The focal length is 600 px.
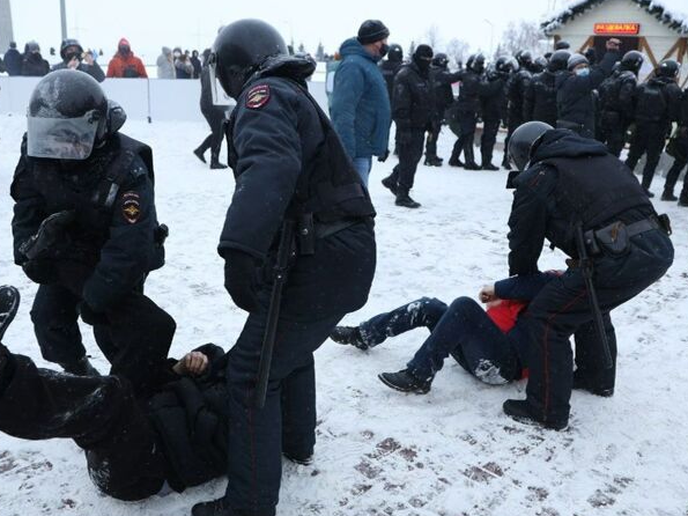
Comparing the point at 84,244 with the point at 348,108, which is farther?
the point at 348,108

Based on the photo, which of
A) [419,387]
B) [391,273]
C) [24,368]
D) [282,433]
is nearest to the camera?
[24,368]

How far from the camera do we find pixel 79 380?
205 centimetres

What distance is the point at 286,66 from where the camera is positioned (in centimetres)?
218

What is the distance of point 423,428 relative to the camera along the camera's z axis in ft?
10.2

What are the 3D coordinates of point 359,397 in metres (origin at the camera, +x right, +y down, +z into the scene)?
(0.08, 0.79, 3.39)

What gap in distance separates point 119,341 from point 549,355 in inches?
85.1

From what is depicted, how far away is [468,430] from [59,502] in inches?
77.0

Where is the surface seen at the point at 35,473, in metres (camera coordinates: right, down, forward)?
(-1.37, 0.95, 2.61)

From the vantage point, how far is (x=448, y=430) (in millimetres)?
3115

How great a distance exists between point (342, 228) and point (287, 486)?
122 cm

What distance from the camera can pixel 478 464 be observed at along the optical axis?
9.36 ft

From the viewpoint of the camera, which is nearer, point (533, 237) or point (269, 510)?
point (269, 510)

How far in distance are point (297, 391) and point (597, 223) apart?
168 cm

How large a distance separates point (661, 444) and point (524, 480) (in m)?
0.87

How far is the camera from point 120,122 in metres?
2.72

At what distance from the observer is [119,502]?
96.7 inches

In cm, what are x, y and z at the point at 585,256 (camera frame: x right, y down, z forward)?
(121, -1, 300)

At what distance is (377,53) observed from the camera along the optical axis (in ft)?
19.0

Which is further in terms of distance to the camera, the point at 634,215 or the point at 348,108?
the point at 348,108

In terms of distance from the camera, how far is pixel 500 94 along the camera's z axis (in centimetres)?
1055

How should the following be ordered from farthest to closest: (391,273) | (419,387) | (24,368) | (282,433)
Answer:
(391,273) → (419,387) → (282,433) → (24,368)

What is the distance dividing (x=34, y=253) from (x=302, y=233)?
1.25 metres
